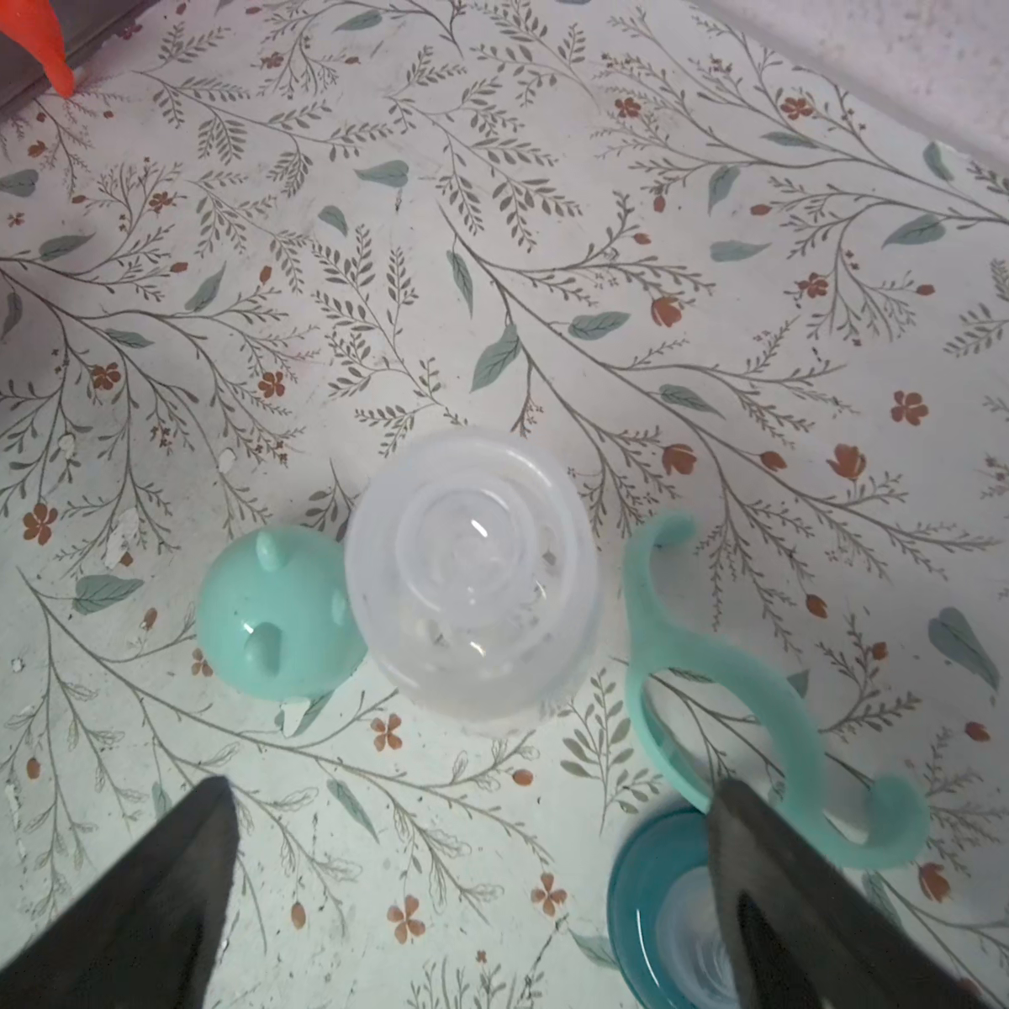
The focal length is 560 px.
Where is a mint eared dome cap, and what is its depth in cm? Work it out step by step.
Location: (275, 620)
Edges: (254, 531), (296, 701)
Size in the image = √((296 - 254)² + (701 - 531)²) = 175 px
True size ≈ 6.3 cm
Depth = focal length × true size / size in the image = 560 × 6.3 / 175 = 20.2 cm
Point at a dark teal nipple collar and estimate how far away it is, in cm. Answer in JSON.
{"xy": [659, 899], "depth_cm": 19.3}
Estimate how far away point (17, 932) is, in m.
0.22
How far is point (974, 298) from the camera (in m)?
0.28
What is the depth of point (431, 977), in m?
0.21
